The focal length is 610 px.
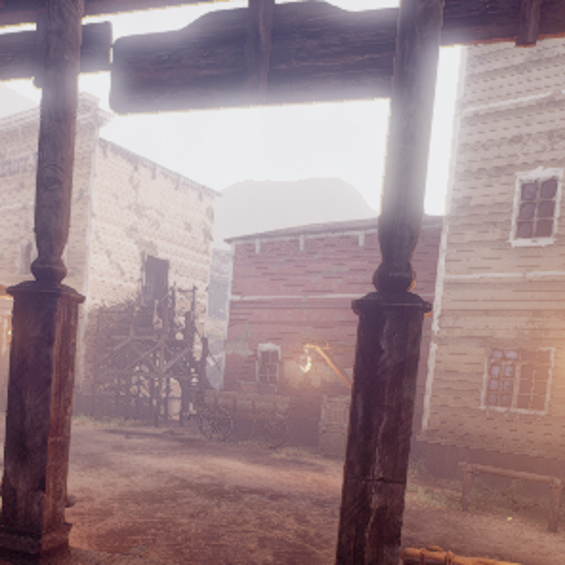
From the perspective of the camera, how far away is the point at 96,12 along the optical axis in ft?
14.9

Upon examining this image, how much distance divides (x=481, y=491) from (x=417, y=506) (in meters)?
2.52

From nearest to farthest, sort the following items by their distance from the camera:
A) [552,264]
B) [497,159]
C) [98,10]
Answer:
[98,10]
[552,264]
[497,159]

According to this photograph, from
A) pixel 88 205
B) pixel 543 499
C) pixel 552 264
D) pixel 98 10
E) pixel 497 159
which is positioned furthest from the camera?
pixel 88 205

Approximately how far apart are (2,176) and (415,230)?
1141 inches

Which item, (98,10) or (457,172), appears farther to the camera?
(457,172)

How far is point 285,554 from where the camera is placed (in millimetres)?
7243

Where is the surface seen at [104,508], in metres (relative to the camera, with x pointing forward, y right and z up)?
(8.56, -2.71, -3.44)

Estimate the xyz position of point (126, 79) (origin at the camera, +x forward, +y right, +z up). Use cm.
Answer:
(444, -109, 133)

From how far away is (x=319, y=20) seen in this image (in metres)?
4.24

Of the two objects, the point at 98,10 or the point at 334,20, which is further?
the point at 98,10

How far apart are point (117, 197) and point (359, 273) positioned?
11.4m

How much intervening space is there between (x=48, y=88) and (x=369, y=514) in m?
2.99

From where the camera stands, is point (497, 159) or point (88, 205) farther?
point (88, 205)

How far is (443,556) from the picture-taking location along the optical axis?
481 cm

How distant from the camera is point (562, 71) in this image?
52.3 ft

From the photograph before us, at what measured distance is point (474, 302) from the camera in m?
15.8

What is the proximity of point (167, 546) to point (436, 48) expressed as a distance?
6058mm

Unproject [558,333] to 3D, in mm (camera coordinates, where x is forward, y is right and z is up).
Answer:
(14755, 6047, -1316)

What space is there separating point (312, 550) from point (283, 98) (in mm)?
5727

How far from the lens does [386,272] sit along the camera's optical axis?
3192mm

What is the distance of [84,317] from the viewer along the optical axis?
79.3ft

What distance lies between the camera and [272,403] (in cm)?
1902
